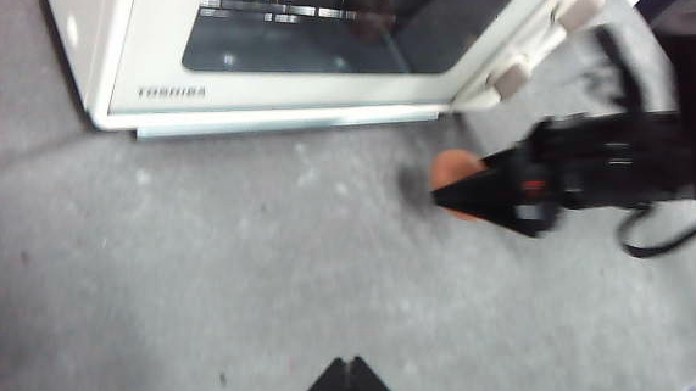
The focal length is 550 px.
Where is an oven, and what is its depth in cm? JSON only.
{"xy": [171, 68], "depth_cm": 31.0}
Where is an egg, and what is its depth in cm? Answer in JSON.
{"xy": [452, 171], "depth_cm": 45.0}
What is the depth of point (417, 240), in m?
0.449
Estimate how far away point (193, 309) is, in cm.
33.0
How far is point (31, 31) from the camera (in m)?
0.369
